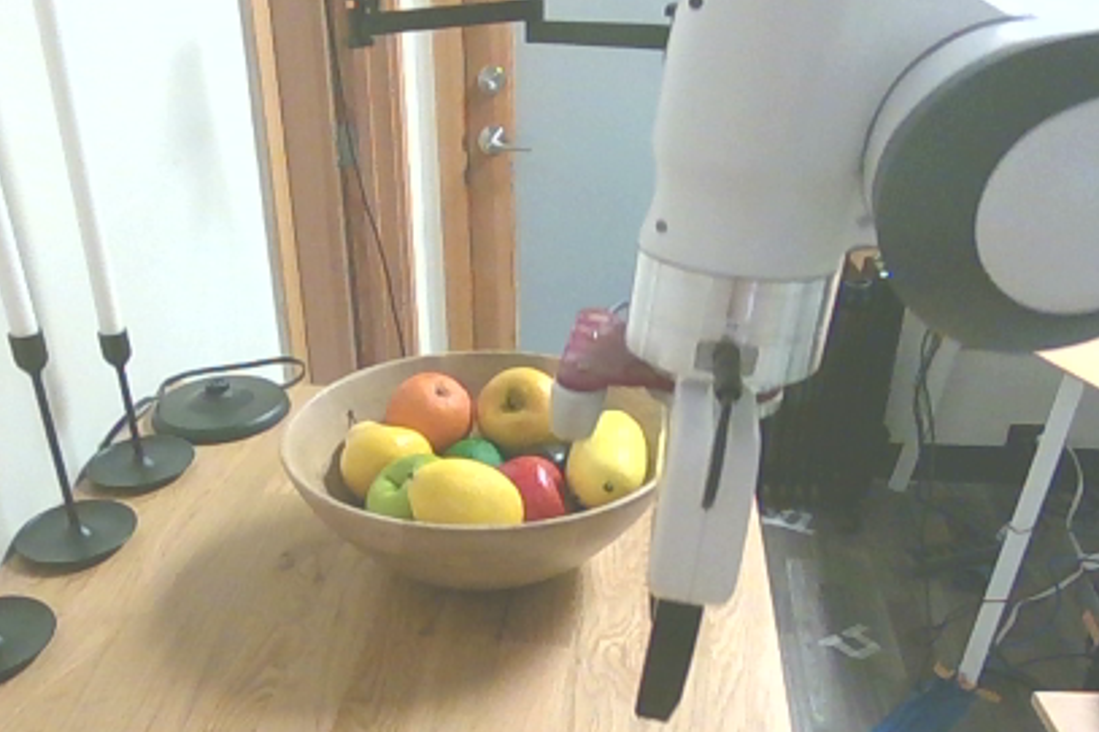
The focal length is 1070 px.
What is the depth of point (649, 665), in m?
0.512
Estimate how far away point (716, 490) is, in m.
0.412
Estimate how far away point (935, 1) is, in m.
0.400
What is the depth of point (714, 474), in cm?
40.8
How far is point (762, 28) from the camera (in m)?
0.395
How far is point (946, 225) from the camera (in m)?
0.337
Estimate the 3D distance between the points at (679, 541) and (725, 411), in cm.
5.7
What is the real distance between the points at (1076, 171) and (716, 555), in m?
0.179
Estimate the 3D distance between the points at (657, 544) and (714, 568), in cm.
2.4
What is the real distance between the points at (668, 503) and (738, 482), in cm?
2.8
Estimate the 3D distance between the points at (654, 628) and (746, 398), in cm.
11.6
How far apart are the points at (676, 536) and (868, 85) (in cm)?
18.6
